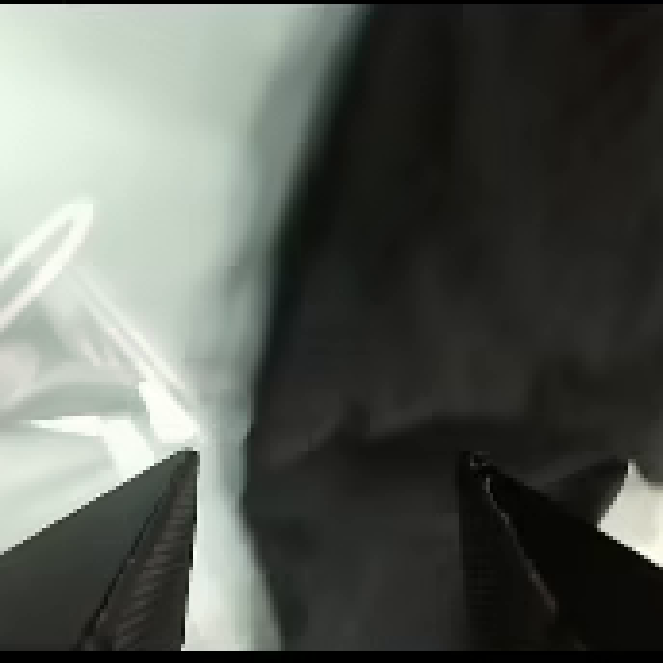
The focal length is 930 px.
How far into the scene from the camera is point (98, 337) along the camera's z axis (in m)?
0.208

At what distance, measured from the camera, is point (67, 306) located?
19.8 centimetres

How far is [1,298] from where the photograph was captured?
0.187m

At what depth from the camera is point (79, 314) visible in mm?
201

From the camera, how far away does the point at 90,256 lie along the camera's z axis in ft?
0.639

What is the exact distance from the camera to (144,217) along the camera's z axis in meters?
0.198

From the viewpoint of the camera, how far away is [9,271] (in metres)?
0.185

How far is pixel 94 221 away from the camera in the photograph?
7.50 inches
